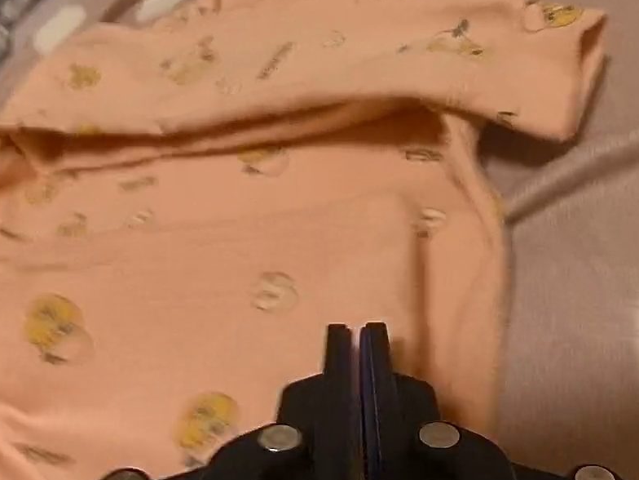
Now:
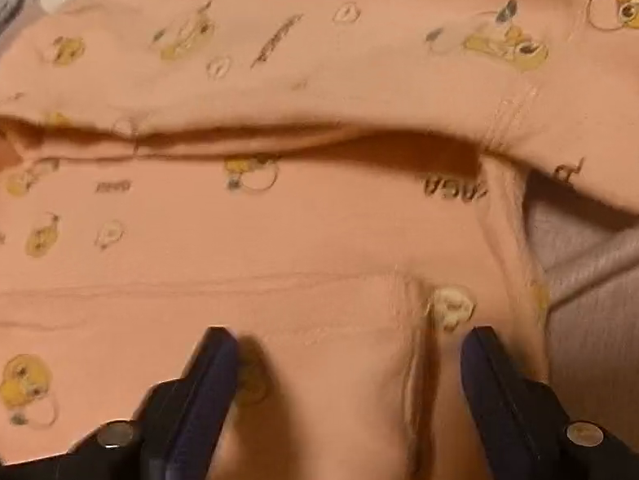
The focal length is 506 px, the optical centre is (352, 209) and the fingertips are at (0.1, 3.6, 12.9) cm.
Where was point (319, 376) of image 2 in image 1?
[336, 275]
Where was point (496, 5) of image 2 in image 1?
[452, 24]
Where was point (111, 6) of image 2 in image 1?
[115, 41]
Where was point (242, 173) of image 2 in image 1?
[257, 161]
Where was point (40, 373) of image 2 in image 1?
[68, 312]
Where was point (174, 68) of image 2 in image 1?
[186, 87]
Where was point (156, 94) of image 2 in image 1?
[176, 104]
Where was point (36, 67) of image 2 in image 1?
[55, 89]
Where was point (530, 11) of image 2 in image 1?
[478, 26]
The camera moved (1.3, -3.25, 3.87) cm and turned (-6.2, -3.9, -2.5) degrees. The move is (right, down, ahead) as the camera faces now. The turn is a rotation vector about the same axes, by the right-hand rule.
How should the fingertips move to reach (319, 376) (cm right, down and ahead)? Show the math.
Same point in image 1: (336, 275)
Lens distortion: small
Corrected for the turn = (336, 275) rotated by (6.2, 3.9, 2.5) degrees = (369, 220)
Shift in y = 220 - 376 = -156 px
Pixels from centre = 220 - 209 = 11 px
Depth = (focal length * move down - pixels from centre * move ahead) / shift = (506 * (-3.25) - 11 * 3.87) / (-156) = (-1644.5 - 42.57) / (-156) = -1687.07 / (-156) = 10.8 cm
Right of the camera = (x - centre x) * depth / focal length = (319 - 352) * 10.8 / 506 = -0.7 cm
Down from the camera = (y - centre y) * depth / focal length = (376 - 209) * 10.8 / 506 = 3.6 cm
From the fingertips = (right, down, depth) - fingertips = (-0.7, 3.6, 10.8) - (0.1, 3.6, 12.9) = (-0.8, 0.0, -2.1) cm
If I closed now, would that point be between the fingertips? yes
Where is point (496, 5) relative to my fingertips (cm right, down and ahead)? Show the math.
Same point in image 1: (452, 24)
Lens distortion: noticeable, but triangulation still works here
Corrected for the turn = (452, 24) rotated by (6.2, 3.9, 2.5) degrees = (504, -39)
Shift in y = -39 - 5 = -44 px
Pixels from centre = -39 - 209 = -248 px
Depth = (focal length * move down - pixels from centre * move ahead) / shift = (506 * (-3.25) - (-248) * 3.87) / (-44) = (-1644.5 - (-959.76)) / (-44) = -684.74 / (-44) = 15.6 cm
Right of the camera ~ 4.9 cm
Down from the camera ~ -6.9 cm
From the fingertips = (right, down, depth) - fingertips = (4.9, -6.9, 15.6) - (0.1, 3.6, 12.9) = (4.8, -10.5, 2.7) cm
If I closed now, would that point be between the fingertips? no
